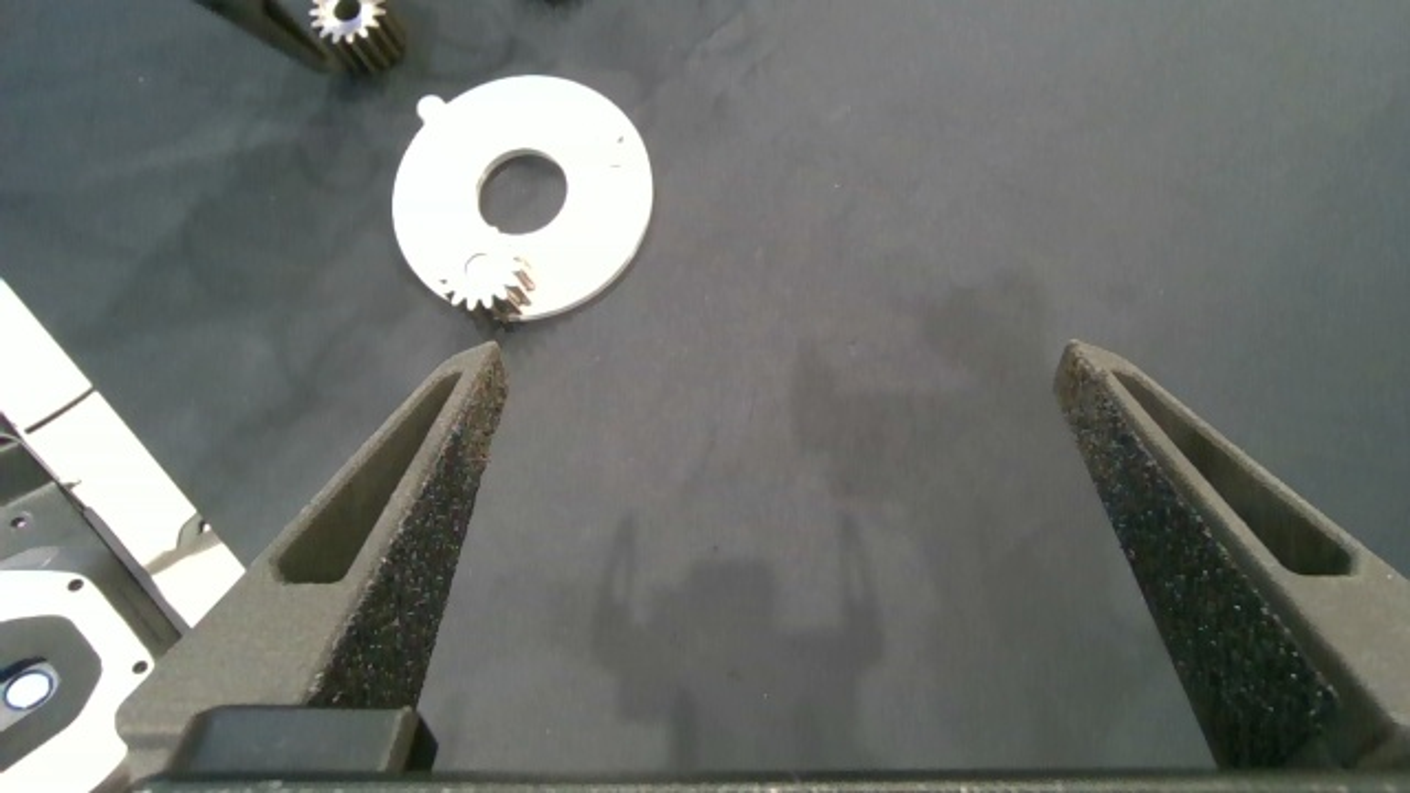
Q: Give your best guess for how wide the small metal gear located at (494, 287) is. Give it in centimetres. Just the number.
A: 3.9
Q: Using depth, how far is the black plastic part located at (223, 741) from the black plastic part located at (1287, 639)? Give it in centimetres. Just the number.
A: 10.2
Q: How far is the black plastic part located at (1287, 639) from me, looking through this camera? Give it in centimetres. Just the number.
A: 7.2
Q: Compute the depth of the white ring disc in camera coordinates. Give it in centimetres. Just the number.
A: 37.2
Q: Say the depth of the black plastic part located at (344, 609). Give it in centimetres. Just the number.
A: 7.3
